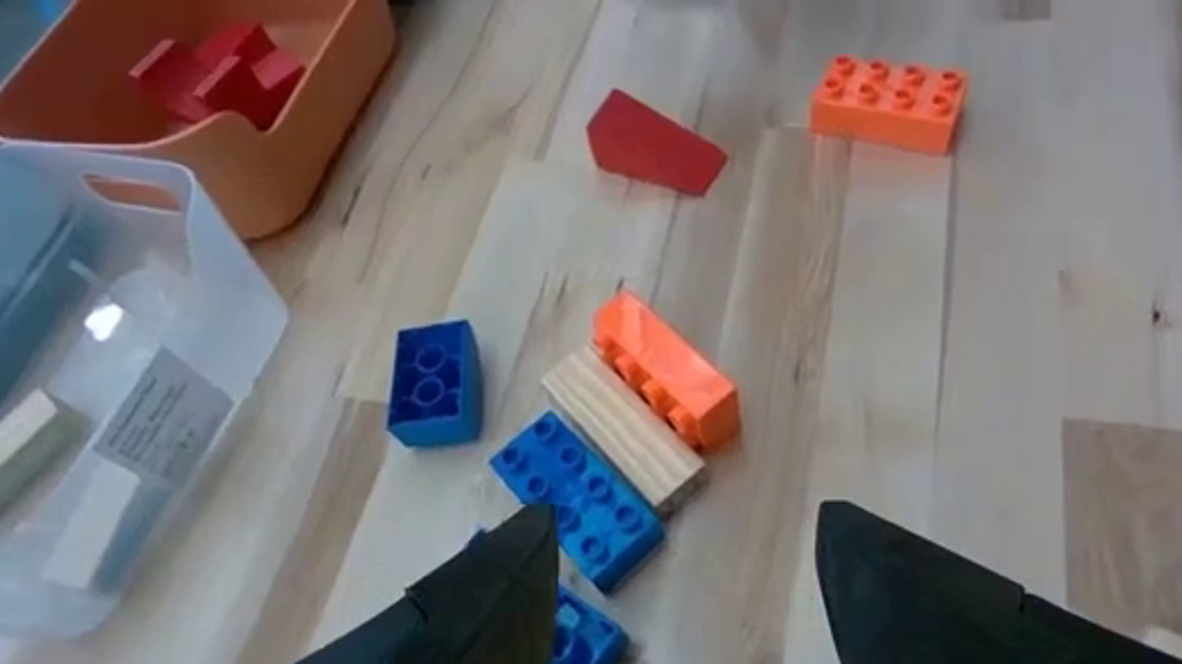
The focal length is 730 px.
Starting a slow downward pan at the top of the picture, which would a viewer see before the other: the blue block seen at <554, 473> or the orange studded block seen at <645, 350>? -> The orange studded block
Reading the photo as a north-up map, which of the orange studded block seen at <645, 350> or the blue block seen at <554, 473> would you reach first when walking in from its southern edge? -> The blue block
